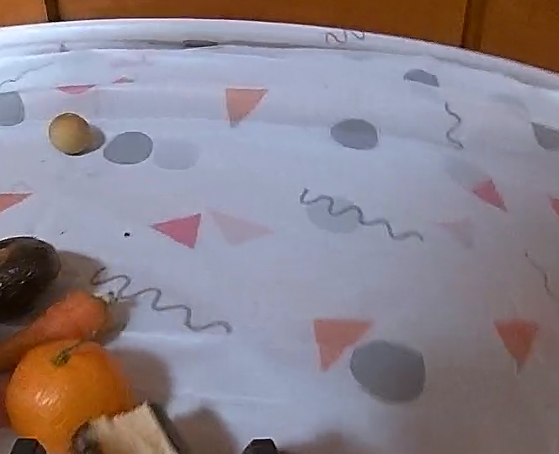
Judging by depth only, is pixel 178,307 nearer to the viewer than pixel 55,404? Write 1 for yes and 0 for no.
0
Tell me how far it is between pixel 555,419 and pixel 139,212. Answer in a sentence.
As the crow flies, pixel 555,419 to pixel 139,212 is 213 millimeters.
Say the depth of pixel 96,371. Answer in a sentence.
Looking through the camera, pixel 96,371 is about 141 millimeters away.
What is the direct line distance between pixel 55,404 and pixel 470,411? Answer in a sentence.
The 3D distance between pixel 55,404 and pixel 470,411 comes to 145 millimeters.
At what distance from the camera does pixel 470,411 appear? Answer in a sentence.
Pixel 470,411 appears at a camera distance of 176 millimeters.
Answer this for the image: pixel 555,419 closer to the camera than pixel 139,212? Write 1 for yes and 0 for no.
1
